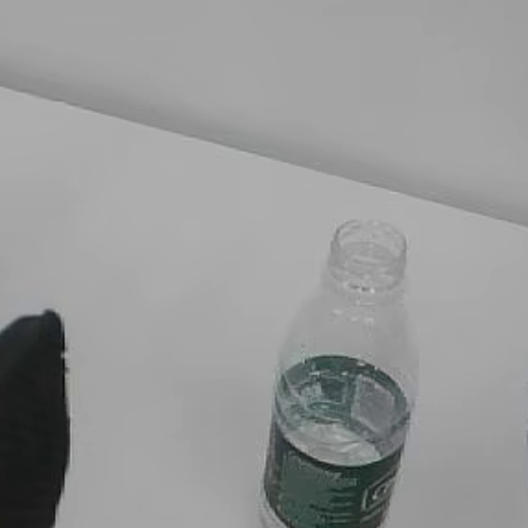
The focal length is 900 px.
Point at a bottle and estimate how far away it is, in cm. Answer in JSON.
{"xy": [348, 355], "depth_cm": 35.8}
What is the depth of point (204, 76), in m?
0.68
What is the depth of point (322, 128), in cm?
67.5
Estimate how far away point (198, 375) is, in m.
0.51
